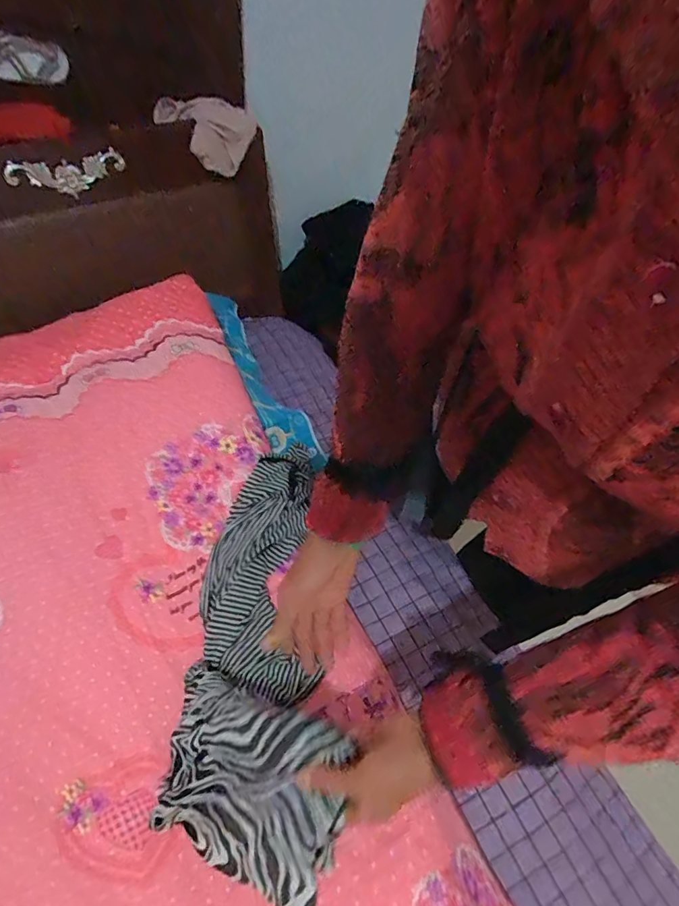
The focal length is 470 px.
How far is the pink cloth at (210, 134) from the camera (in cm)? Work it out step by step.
Endpoints: (155, 104), (248, 151)
Actual size ≈ 19.0 cm
Size in the image = √((248 - 155)² + (151 - 104)²) = 104 px
Depth = focal length · actual size / size in the image = 470 · 19.0 / 104 = 85.9 cm
